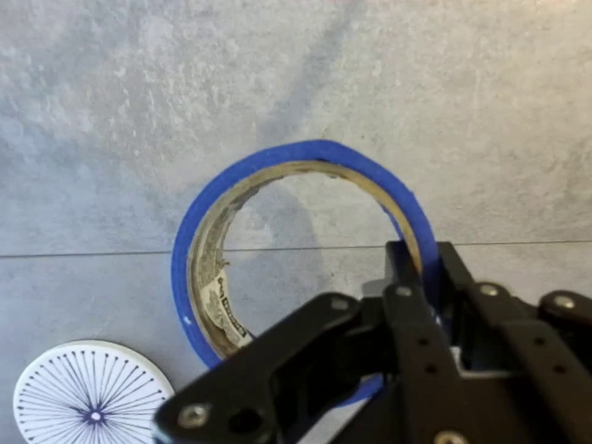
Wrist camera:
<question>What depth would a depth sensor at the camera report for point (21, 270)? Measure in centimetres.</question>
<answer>approximately 29.4 centimetres</answer>
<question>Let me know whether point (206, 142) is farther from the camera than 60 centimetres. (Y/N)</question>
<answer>N</answer>
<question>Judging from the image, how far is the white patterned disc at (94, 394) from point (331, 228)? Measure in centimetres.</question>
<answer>approximately 19.0 centimetres</answer>
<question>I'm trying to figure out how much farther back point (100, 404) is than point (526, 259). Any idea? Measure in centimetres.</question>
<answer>approximately 4.2 centimetres</answer>
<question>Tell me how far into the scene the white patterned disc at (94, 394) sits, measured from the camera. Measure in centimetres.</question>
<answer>approximately 30.8 centimetres</answer>
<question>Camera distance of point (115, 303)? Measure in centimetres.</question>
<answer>approximately 29.6 centimetres</answer>
